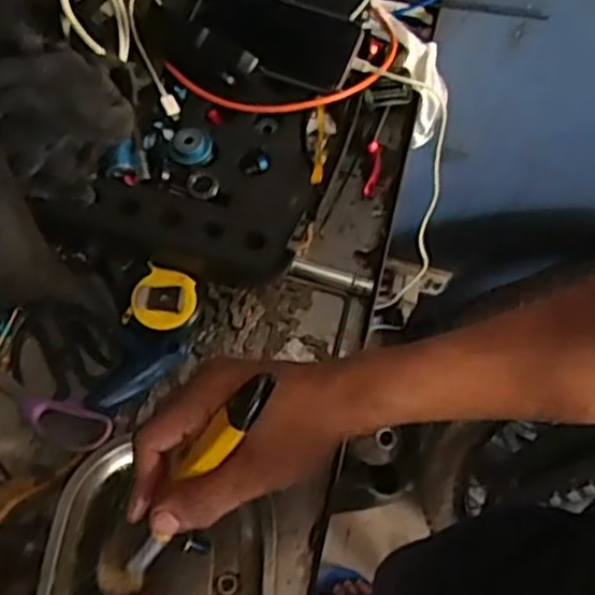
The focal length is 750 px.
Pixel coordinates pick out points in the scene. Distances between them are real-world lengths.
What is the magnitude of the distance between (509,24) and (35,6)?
0.487 metres

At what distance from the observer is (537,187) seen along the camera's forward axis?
102.4 cm

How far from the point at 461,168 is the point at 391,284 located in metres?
0.326

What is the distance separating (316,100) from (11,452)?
0.373 m

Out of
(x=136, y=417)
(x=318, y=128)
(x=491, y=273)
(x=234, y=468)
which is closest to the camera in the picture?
(x=234, y=468)

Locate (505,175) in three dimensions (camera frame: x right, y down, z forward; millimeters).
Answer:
(277, -163, 1014)

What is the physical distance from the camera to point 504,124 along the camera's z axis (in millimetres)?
937

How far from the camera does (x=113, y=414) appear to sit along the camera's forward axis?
57.8cm

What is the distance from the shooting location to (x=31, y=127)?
1.727 feet

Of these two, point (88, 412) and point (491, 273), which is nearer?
point (88, 412)

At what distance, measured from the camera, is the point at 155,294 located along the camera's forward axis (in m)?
0.609

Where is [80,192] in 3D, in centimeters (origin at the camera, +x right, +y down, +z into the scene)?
(-17.8, -8.6, 60.8)

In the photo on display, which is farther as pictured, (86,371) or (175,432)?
(86,371)

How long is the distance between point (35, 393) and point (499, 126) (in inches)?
25.50

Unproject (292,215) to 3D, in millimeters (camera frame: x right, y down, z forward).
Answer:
(-4, -66, 606)

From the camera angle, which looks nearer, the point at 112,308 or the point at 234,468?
the point at 234,468

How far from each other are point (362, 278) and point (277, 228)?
92 mm

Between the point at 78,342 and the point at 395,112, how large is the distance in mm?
374

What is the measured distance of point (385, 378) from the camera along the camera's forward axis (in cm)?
43.1

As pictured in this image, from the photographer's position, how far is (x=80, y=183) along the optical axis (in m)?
0.605

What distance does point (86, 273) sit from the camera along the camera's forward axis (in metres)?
0.629

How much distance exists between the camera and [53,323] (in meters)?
0.621

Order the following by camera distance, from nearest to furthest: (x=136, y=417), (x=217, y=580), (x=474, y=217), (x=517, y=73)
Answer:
(x=217, y=580) < (x=136, y=417) < (x=517, y=73) < (x=474, y=217)
